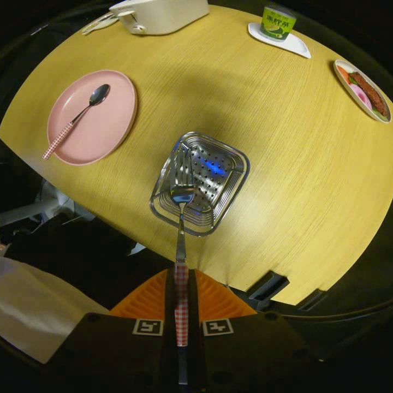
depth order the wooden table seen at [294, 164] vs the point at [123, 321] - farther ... The wooden table seen at [294, 164]
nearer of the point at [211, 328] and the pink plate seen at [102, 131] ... The point at [211, 328]
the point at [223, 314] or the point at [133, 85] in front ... The point at [223, 314]
